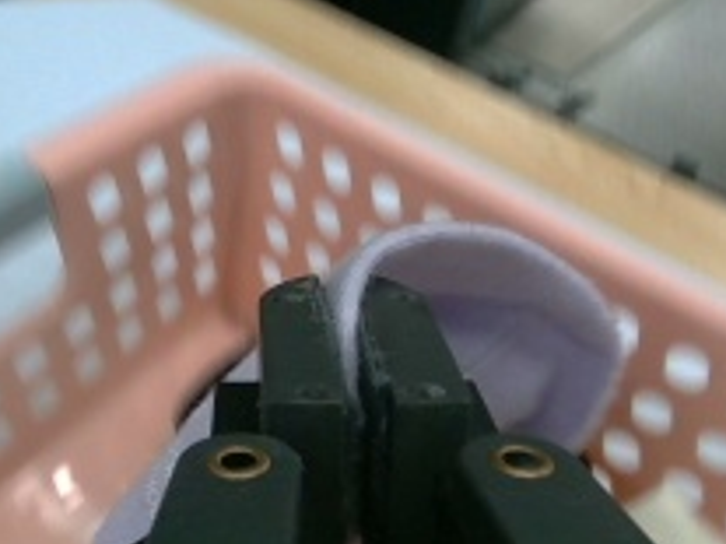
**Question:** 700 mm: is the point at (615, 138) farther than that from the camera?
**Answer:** yep

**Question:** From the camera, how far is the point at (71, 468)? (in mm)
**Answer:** 194

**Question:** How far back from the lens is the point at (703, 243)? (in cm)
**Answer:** 33.6

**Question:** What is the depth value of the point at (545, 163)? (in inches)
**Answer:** 14.3

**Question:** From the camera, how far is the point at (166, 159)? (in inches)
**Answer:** 7.3

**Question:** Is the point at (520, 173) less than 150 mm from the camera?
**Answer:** nope

